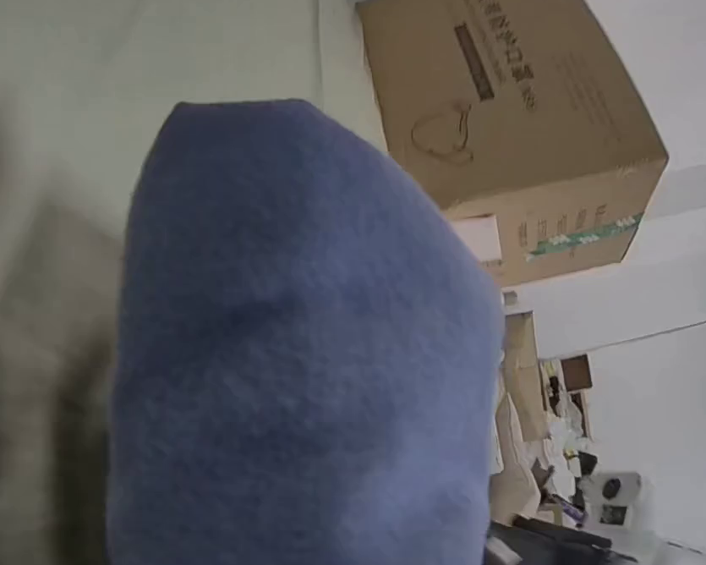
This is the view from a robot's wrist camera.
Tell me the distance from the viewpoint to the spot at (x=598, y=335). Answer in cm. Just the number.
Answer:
284.2
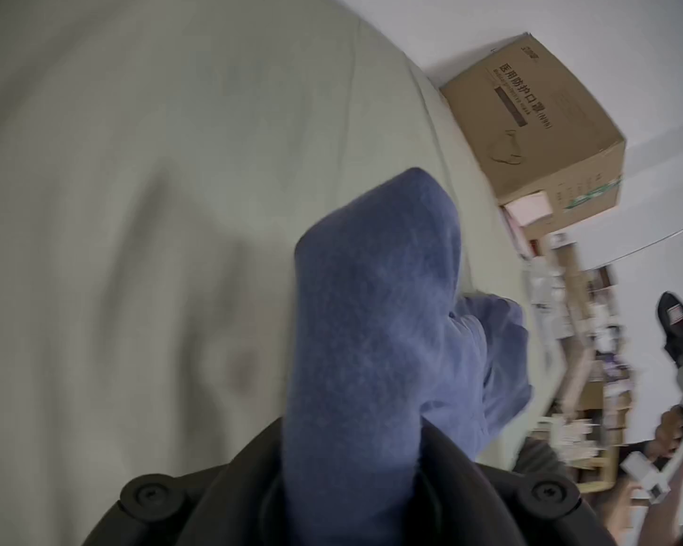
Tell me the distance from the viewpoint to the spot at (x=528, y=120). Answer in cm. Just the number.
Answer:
64.0
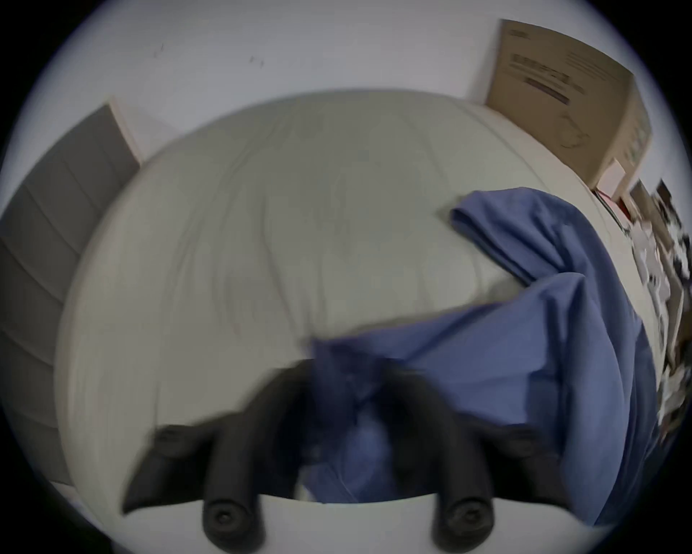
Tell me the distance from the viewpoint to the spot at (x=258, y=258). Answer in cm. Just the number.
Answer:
15.1
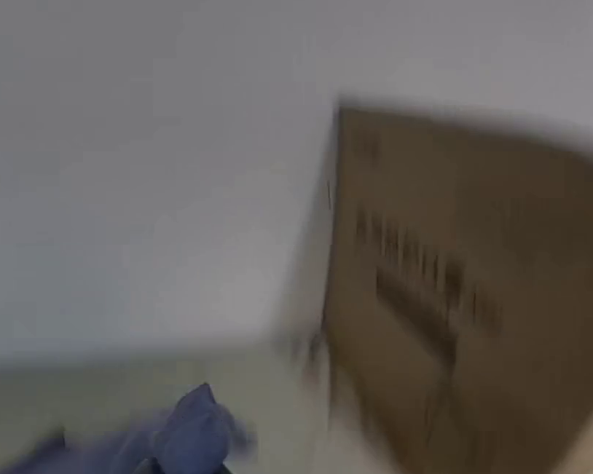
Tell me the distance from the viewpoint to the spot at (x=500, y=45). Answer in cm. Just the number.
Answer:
82.9
